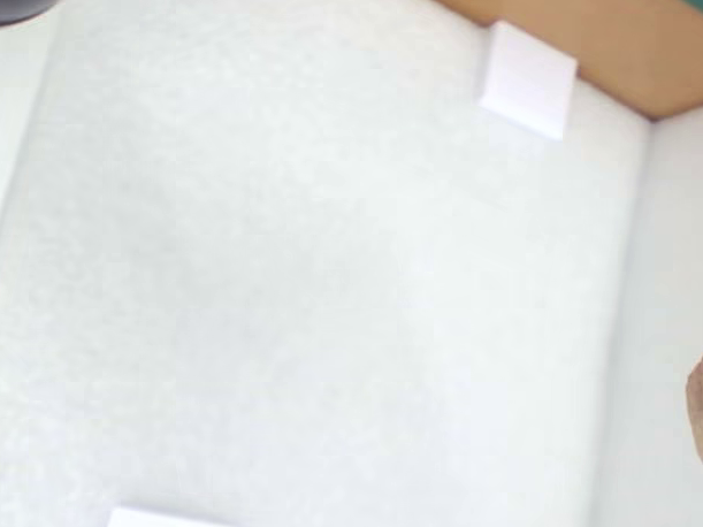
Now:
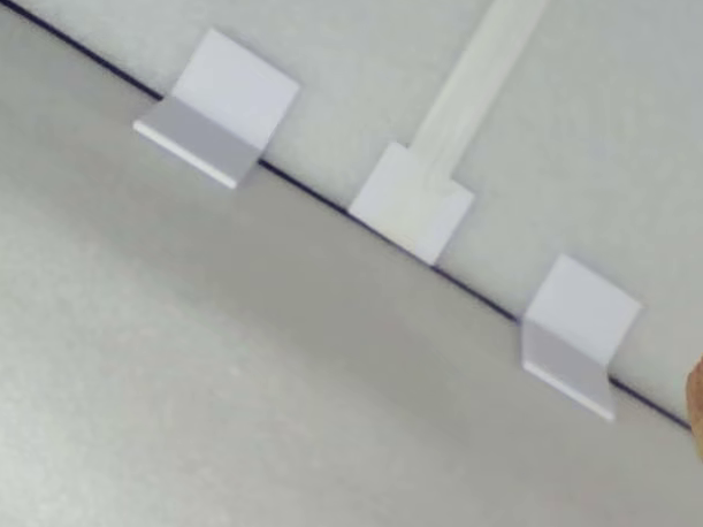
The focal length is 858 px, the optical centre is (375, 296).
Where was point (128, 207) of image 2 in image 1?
out of view
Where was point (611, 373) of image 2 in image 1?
out of view
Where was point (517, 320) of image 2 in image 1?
out of view
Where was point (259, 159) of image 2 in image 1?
out of view
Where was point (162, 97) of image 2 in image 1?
out of view
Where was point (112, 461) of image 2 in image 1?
out of view
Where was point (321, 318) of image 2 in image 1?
out of view
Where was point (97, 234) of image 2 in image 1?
out of view
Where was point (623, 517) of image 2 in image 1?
out of view
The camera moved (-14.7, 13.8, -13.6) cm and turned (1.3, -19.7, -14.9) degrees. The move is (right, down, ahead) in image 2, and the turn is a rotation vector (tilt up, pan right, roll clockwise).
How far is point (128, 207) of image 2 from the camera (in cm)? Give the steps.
Same point in image 1: out of view, so can't triangulate
Depth by eye: about 53.1 cm
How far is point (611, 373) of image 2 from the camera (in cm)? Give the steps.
Same point in image 1: out of view, so can't triangulate
Depth by eye: about 66.6 cm
